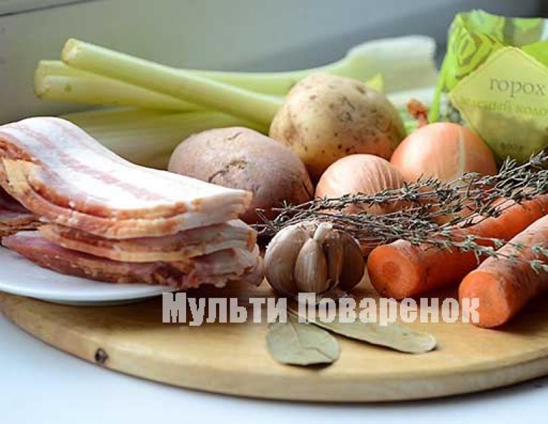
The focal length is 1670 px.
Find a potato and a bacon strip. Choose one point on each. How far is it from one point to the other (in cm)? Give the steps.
Potato: at (244, 166), depth ≈ 98.8 cm
Bacon strip: at (156, 245), depth ≈ 85.8 cm
Gap across the image ≈ 6.1 cm
Depth gap = 98.8 - 85.8 = 13.0 cm
Total distance = √(gap across the image² + depth gap²) = √(6.1² + 13.0²) = 14.4 cm
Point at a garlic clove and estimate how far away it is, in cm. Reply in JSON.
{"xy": [284, 258], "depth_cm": 89.2}
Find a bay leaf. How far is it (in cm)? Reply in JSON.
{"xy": [380, 335], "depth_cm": 85.3}
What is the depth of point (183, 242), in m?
0.86
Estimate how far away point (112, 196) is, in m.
0.87
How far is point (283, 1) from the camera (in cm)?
127.8
